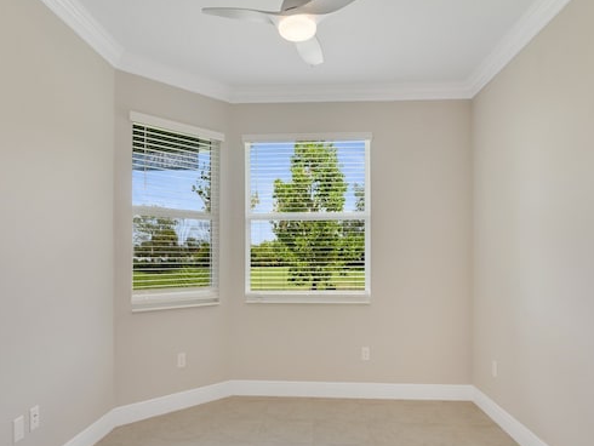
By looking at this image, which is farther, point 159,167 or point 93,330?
point 159,167

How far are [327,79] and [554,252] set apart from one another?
217 cm

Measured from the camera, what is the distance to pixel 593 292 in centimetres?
198

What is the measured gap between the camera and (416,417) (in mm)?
3031

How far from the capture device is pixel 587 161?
207 cm

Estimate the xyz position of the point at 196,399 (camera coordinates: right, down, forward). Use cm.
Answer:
(-86, 151, 323)

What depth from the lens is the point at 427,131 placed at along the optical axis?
3.58m

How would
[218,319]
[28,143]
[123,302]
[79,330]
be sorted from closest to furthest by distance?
[28,143] → [79,330] → [123,302] → [218,319]

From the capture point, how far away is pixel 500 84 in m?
3.07

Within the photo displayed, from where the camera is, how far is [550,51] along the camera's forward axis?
243 centimetres

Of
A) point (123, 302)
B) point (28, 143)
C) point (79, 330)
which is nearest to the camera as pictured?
point (28, 143)

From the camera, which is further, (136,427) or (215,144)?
(215,144)

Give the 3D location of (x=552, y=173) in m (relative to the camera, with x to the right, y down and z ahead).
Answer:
(1.50, -0.28, 2.37)

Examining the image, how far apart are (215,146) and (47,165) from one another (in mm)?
1545

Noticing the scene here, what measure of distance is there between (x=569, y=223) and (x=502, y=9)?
137cm

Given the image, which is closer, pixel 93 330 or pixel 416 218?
pixel 93 330

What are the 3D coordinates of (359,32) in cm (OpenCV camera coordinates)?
(41, -127, 272)

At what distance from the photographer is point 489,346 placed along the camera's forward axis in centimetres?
312

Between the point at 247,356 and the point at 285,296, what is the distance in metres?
0.65

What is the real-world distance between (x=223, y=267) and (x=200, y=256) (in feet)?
0.76

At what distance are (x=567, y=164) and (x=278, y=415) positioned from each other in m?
2.61

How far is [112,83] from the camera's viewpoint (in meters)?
2.95

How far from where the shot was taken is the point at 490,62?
10.2 feet
